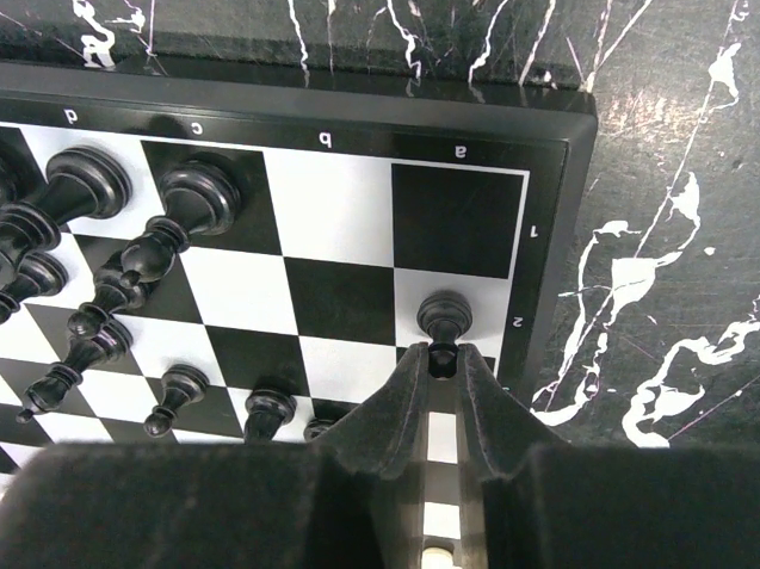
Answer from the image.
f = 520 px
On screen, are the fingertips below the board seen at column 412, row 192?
Yep
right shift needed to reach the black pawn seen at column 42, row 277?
Nope
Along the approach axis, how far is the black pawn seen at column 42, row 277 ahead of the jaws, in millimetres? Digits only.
19
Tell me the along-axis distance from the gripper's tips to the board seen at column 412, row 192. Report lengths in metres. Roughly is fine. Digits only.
0.02
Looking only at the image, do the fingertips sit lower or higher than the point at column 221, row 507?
Higher
